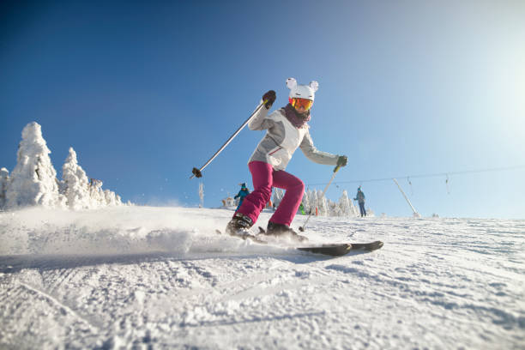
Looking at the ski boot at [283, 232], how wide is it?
The ski boot at [283, 232]: about 0.10 meters.
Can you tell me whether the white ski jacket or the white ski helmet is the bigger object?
In real life, the white ski jacket.
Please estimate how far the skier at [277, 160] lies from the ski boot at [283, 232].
The distance is about 0.65 meters.
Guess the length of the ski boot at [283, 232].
About 0.35 meters.
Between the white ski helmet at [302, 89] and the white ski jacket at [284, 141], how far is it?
0.59 meters or so.
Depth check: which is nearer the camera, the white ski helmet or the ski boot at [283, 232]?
the ski boot
